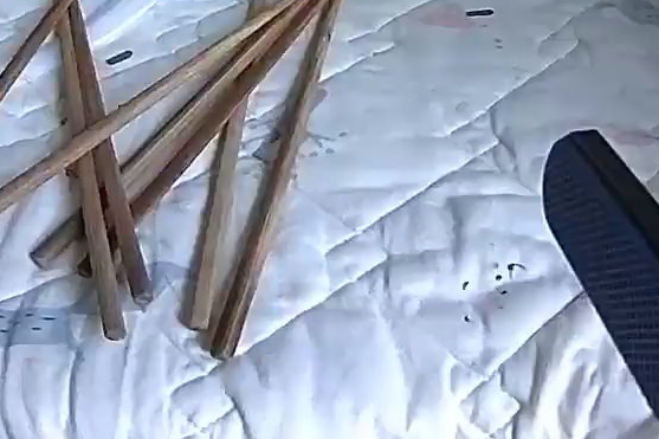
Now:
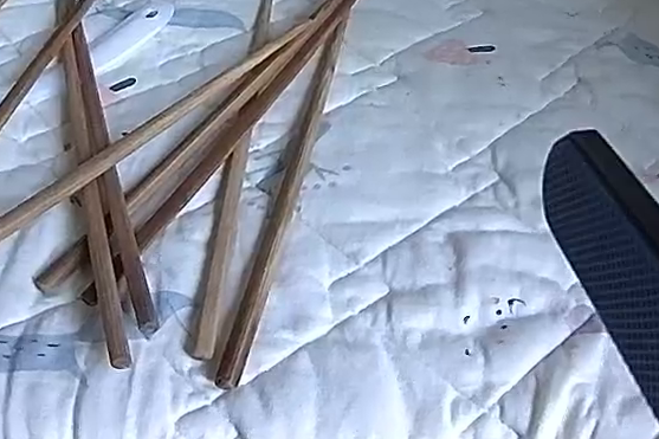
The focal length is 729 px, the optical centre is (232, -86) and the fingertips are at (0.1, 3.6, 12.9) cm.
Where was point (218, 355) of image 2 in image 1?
[213, 326]
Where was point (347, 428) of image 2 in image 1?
[344, 398]
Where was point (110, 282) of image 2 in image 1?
[105, 254]
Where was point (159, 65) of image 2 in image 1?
[155, 37]
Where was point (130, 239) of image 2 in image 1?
[125, 211]
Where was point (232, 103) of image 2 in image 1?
[227, 72]
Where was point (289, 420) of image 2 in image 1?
[286, 391]
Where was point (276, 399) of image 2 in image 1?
[272, 369]
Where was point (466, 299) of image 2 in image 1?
[465, 265]
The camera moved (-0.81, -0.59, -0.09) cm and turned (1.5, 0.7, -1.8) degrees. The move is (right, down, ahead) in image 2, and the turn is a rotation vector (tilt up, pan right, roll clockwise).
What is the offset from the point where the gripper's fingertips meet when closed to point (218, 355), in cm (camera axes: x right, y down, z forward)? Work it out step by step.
Match in image 1: (213, 326)
Lens distortion: significant, but it mostly cancels in the depth
With the camera's turn undone = (213, 326) rotated by (-1.5, -0.7, 1.8) degrees = (190, 351)
Disparity in x = 190 − 218 = -28 px
Pixels from centre = 190 − 232 = -42 px
Depth = (focal length × move right − pixels from centre × move ahead) ÷ disparity = (729 × (-0.81) − (-42) × (-0.09)) ÷ (-28) = (-590.49 − 3.78) ÷ (-28) = -594.27 ÷ (-28) = 21.2 cm
Right of the camera ≈ -0.5 cm
Down from the camera ≈ 14.8 cm
From the fingertips = (right, down, depth) − fingertips = (-0.5, 14.8, 21.2) − (0.1, 3.6, 12.9) = (-0.6, 11.2, 8.3) cm
Would closing now pinch that exact spot? no
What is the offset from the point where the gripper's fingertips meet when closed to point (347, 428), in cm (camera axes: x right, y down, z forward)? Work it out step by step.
Match in image 1: (344, 398)
Lens distortion: too large to triangulate
Depth ≈ 18.3 cm
Right of the camera ≈ 3.6 cm
Down from the camera ≈ 16.0 cm
From the fingertips = (right, down, depth) − fingertips = (3.6, 16.0, 18.3) − (0.1, 3.6, 12.9) = (3.5, 12.4, 5.4) cm
Would closing now pinch that exact spot? no
